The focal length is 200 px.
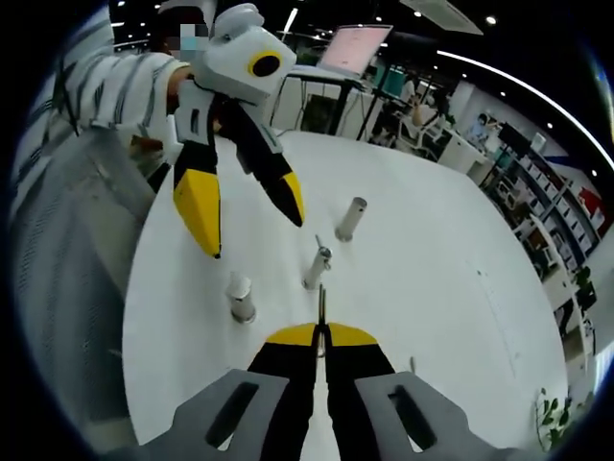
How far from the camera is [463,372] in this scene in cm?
17.8

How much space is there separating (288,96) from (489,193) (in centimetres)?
390.7

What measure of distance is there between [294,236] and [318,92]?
189.4 cm

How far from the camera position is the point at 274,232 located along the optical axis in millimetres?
260

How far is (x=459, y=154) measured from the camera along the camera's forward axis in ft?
8.057

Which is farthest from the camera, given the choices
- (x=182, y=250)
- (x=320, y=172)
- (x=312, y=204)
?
(x=320, y=172)

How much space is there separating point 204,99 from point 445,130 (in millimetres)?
3787

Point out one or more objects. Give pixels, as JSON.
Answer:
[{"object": "held cotter pin", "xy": [320, 305]}]

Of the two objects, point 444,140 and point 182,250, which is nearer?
point 182,250

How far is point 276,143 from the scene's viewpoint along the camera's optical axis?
17.8cm

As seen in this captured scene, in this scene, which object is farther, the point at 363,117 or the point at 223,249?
the point at 363,117

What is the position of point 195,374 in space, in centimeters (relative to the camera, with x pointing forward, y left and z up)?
(12.7, 11.0, -12.6)

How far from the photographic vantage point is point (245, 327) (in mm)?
174

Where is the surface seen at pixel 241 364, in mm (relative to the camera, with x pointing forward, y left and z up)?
(148, 68, -118)

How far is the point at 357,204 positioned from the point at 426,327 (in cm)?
18.5

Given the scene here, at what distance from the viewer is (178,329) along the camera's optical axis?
148 mm

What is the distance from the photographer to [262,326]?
17.9 cm

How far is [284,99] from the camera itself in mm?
1573
